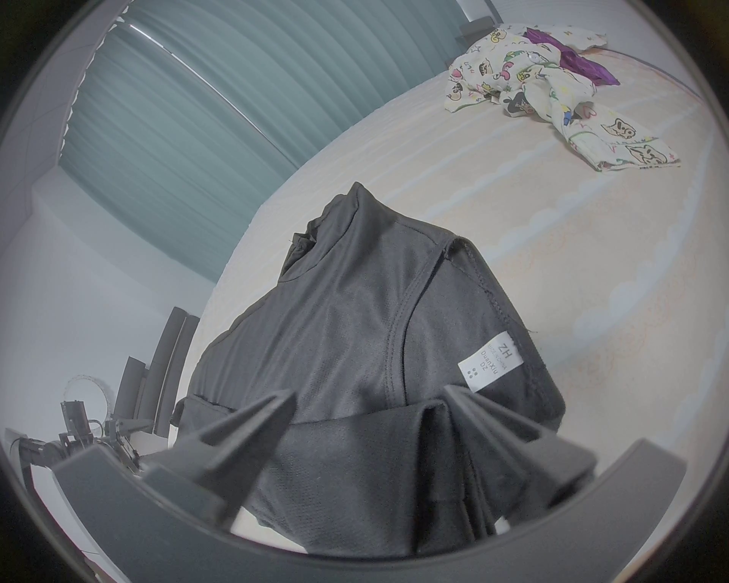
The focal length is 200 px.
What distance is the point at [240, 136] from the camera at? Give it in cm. Depth: 102.2 cm.
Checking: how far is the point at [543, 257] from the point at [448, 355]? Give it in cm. approx 8.8 cm
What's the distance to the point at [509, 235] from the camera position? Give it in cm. Approximately 11.8 cm.
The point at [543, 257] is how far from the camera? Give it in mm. It's about 96 mm away.
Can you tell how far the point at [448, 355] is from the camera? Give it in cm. The camera is 10.3 cm from the point at [448, 355].
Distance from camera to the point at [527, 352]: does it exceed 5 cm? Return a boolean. True
